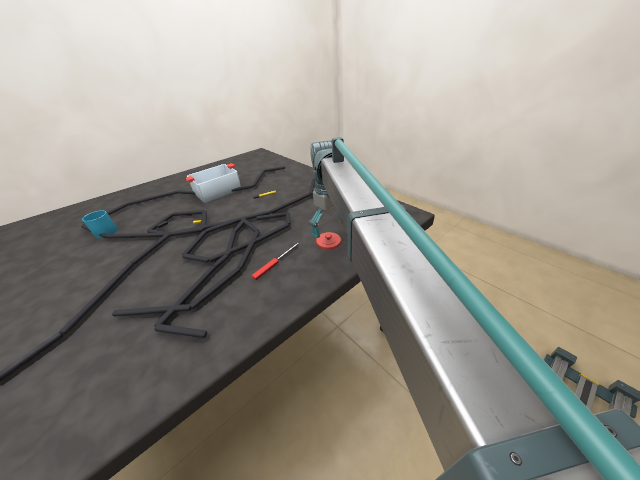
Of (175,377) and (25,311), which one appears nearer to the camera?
(175,377)

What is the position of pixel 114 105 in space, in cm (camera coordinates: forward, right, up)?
(152.2, -126.8, 83.0)

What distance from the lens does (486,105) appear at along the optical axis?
168.4cm

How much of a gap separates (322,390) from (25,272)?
1159 millimetres

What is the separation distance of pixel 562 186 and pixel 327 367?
72.12 inches

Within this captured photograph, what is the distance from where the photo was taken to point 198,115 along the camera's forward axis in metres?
1.839

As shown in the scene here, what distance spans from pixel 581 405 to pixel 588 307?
1.886 m

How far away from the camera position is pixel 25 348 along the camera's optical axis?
561mm

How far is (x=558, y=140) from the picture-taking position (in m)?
1.496

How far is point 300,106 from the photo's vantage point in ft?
7.747

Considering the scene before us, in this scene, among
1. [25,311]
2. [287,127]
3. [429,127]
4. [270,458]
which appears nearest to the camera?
[25,311]

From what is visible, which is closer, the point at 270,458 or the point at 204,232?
the point at 204,232

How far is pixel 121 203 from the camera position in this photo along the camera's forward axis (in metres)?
1.112

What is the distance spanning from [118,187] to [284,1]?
185.5 cm

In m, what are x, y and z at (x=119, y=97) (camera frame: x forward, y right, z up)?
(1.521, -1.237, 0.879)

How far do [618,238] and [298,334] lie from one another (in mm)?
1997

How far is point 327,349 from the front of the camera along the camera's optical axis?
1280mm

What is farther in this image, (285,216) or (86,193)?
(86,193)

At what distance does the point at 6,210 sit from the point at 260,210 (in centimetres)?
162.1

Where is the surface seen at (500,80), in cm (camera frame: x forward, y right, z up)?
(157.3, 115.1, 101.7)

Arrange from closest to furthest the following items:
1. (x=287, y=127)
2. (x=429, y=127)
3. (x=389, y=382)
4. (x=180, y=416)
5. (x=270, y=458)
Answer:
(x=180, y=416) → (x=270, y=458) → (x=389, y=382) → (x=429, y=127) → (x=287, y=127)

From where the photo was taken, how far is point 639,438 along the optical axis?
0.413 ft

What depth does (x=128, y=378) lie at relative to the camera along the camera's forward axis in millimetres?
492
